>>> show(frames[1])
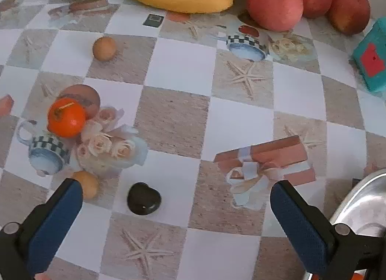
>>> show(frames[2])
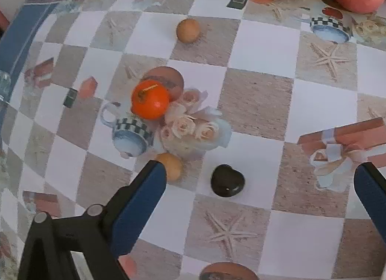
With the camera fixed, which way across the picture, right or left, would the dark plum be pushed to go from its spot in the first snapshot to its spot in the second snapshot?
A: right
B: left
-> A
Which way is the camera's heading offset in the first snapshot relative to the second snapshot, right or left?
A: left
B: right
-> B
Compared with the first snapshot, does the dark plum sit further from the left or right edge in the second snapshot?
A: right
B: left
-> B
